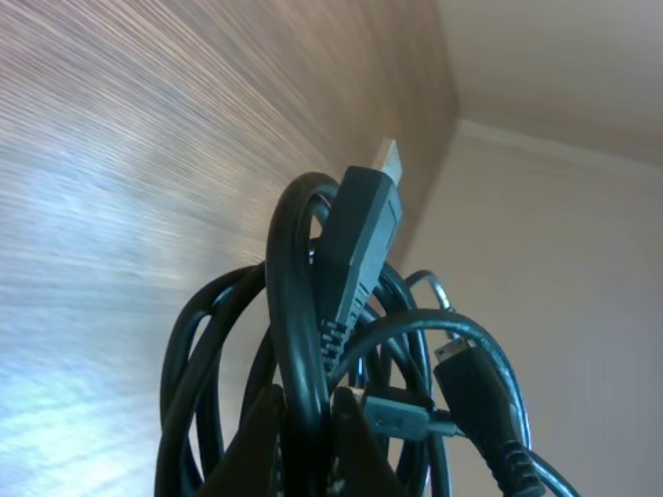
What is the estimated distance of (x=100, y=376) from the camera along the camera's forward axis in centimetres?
27.5

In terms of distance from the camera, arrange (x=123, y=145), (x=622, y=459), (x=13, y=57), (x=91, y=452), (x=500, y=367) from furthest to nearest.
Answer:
1. (x=622, y=459)
2. (x=91, y=452)
3. (x=123, y=145)
4. (x=13, y=57)
5. (x=500, y=367)

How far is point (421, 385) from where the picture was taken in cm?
14.4

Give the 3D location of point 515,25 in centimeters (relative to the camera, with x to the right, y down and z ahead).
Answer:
(21.9, -26.6, 54.1)

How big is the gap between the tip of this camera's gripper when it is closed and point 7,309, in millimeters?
187

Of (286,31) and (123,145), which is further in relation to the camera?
(286,31)

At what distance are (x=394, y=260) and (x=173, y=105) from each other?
0.591 meters

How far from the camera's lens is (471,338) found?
5.64 inches

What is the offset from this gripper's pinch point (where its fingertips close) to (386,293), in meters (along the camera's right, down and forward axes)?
(0.023, -0.020, 0.050)

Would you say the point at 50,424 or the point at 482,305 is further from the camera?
the point at 482,305

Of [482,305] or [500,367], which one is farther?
[482,305]

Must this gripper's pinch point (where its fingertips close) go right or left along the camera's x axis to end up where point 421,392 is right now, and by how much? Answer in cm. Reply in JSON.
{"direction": "right", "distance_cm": 3.4}

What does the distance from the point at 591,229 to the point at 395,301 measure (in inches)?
29.65

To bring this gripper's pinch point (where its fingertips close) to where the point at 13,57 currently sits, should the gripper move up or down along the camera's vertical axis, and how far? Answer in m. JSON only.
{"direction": "up", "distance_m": 0.111}

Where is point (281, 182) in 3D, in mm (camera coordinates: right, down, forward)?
(-44, -56, 385)

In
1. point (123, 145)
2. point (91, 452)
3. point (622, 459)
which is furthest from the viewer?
point (622, 459)

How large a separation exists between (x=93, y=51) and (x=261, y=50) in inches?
5.03

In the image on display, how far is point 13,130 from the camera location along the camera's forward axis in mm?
182

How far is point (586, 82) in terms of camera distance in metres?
0.598

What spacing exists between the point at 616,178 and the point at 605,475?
0.481 metres

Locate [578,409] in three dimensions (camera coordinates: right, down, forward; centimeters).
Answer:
(40.3, 26.4, 74.8)

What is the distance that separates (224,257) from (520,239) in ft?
2.040

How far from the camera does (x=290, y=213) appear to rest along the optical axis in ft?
0.343

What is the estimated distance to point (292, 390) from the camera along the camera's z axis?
87 millimetres

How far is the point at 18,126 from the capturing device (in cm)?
18.4

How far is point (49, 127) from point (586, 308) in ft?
2.640

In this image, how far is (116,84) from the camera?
8.55 inches
